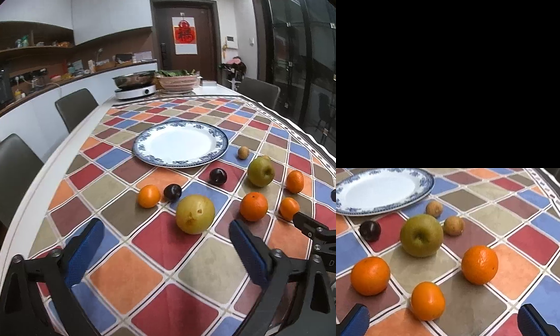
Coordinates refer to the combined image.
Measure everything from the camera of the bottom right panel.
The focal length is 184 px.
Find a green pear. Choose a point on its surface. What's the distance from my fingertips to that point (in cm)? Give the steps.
Where the fingertips would meet: at (445, 301), depth ≈ 12.9 cm
Green pear: at (421, 235), depth ≈ 19.2 cm
Forward = object depth - fingertip depth = 19.2 - 12.9 = 6.3 cm
Right of the fingertips ≈ -2.4 cm
Down from the fingertips ≈ -5.3 cm
Total distance = √(forward² + right² + down²) = √(6.3² + (-2.4)² + (-5.3)²) = 8.6 cm
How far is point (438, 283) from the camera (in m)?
0.194
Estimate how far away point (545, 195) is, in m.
0.381
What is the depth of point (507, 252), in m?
0.233
